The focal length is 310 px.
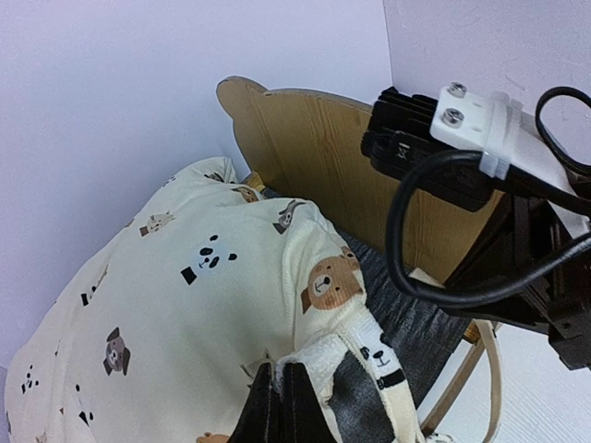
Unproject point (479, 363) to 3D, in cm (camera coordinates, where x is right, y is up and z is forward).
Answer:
(22.4, -17.0, 29.0)

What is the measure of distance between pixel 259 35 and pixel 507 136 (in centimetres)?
48.1

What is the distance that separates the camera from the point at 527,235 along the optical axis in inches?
4.15

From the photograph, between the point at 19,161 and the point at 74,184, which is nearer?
the point at 19,161

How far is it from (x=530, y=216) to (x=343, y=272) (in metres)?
0.089

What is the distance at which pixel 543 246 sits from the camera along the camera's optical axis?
0.329 feet

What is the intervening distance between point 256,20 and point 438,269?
0.453m

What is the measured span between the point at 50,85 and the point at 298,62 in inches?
16.64

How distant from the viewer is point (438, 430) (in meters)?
0.260

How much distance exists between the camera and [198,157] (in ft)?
1.730

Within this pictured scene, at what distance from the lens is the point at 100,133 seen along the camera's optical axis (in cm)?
40.5

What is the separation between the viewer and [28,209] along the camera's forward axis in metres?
0.385

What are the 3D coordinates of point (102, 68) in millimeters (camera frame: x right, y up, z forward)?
(-261, 209, 357)

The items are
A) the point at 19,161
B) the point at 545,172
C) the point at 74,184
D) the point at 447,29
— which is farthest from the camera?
the point at 447,29

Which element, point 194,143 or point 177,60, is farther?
point 194,143

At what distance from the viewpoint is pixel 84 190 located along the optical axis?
434 millimetres

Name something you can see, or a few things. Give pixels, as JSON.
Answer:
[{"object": "headboard", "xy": [314, 148]}]

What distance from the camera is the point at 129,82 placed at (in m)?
0.393
